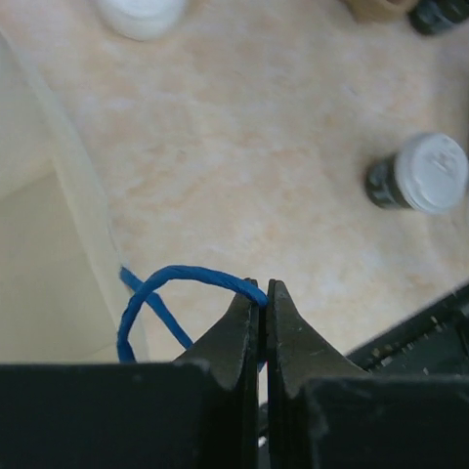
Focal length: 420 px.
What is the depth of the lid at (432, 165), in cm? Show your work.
Physical size ≈ 8.4 cm
Edges: (432, 134), (432, 212)
Size in pixels = 212 - 134 = 78 px
Depth = focal length × physical size / size in pixels = 420 × 8.4 / 78 = 45.2 cm
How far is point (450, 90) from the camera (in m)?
0.611
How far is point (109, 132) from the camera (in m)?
0.428
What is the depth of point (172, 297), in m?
0.444
